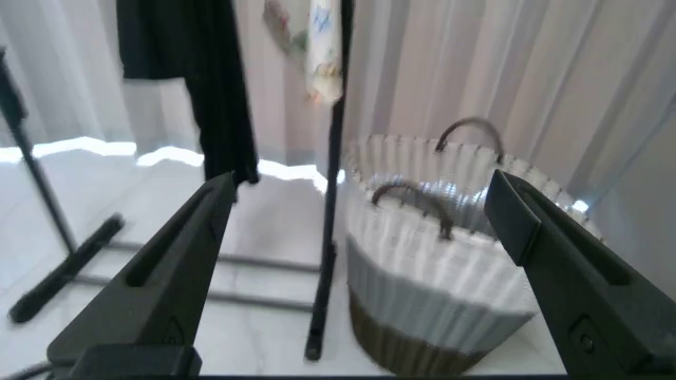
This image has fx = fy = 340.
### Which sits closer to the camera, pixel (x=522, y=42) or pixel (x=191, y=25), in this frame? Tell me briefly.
Pixel (x=191, y=25), by the look of it.

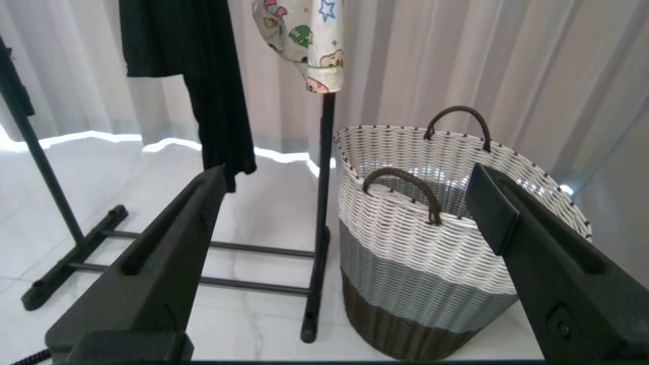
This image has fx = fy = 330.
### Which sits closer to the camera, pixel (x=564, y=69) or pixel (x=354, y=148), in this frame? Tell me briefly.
Pixel (x=354, y=148), by the look of it.

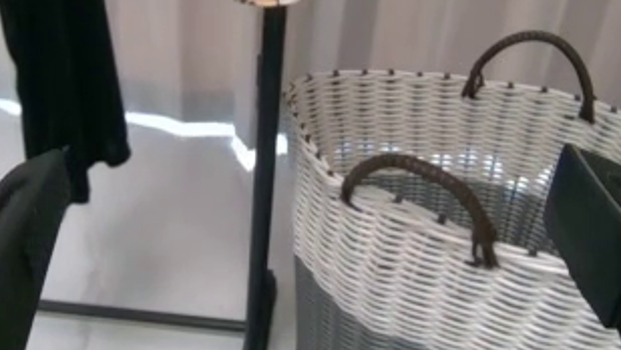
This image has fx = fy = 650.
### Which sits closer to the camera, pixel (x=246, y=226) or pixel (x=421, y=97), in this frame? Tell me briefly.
Pixel (x=421, y=97), by the look of it.

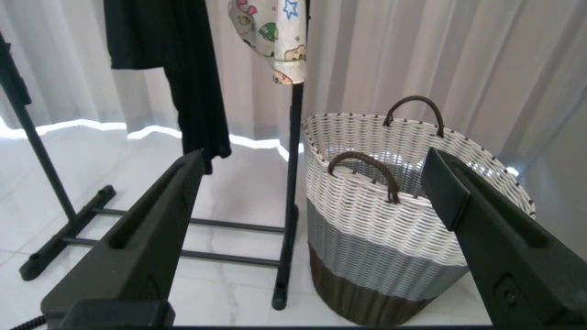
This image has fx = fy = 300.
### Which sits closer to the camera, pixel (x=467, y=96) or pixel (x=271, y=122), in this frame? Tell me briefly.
Pixel (x=467, y=96), by the look of it.

